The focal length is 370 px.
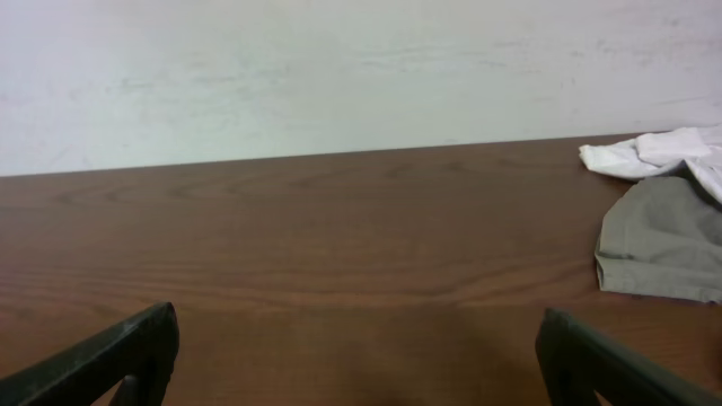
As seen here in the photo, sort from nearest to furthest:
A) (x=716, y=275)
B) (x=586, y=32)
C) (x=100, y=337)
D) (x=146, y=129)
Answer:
(x=100, y=337)
(x=716, y=275)
(x=586, y=32)
(x=146, y=129)

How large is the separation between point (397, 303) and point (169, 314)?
0.246 m

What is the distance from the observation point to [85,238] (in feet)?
1.515

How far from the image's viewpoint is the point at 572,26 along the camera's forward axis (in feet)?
1.581

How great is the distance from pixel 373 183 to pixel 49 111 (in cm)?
57.2

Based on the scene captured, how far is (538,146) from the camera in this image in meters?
0.551

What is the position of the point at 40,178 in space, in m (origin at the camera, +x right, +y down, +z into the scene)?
(-0.571, -0.041, 0.651)

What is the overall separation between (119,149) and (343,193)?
43.2cm

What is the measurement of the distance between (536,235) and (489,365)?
6.71 inches

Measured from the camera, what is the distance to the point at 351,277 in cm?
35.0

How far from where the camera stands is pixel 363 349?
0.282m

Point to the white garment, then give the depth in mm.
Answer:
(666,149), 433 mm

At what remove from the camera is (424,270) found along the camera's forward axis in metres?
0.349

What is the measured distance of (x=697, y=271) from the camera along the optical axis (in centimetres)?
30.5

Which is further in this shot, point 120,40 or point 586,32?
point 120,40

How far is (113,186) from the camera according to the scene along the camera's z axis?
589 mm

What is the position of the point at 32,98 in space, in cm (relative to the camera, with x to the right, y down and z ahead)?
(-54.4, -17.2, 60.6)

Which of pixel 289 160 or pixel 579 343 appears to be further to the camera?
pixel 289 160
